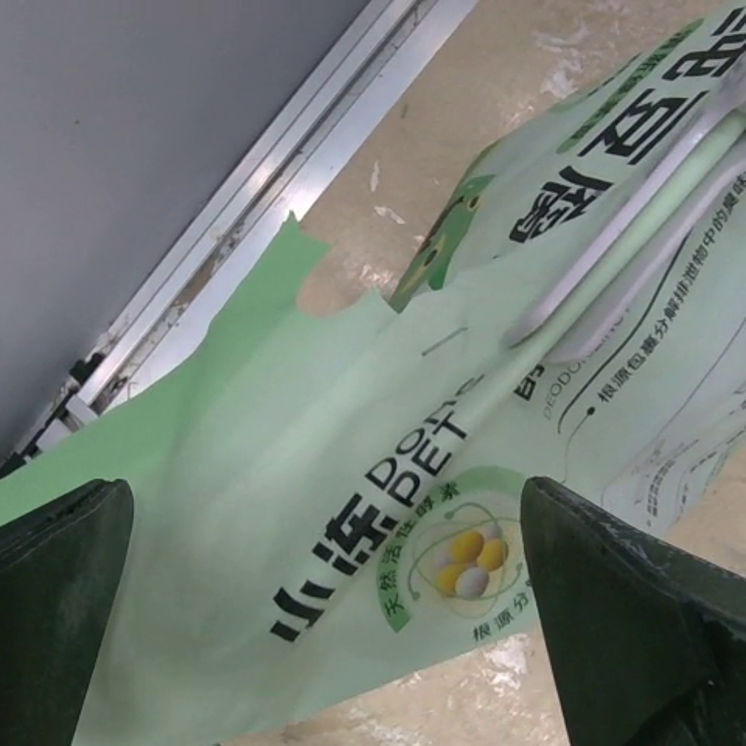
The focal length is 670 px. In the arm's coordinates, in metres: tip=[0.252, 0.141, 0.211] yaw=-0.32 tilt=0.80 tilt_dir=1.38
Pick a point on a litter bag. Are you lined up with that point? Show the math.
Litter bag: pixel (327, 454)
Going straight down, the gripper lands at: (323, 492)
Gap right in the image ≈ 0.002 m
Gap up in the image ≈ 0.009 m
Image right, in the arm's axes = (cos(yaw), sin(yaw)) = (cos(-0.32), sin(-0.32)) = (0.949, -0.315)
Image up, in the arm's axes = (-sin(yaw), cos(yaw)) = (0.315, 0.949)
Move = gap right × image right + gap up × image up = 0.002 × (0.949, -0.315) + 0.009 × (0.315, 0.949) = (0.005, 0.008) m
New position = tip + move = (0.252, 0.141) + (0.005, 0.008) = (0.257, 0.149) m
Distance to move = √(0.005² + 0.008²) = 0.009 m
Lined up (within 0.02 m)? 0.009 < 0.02, so yes
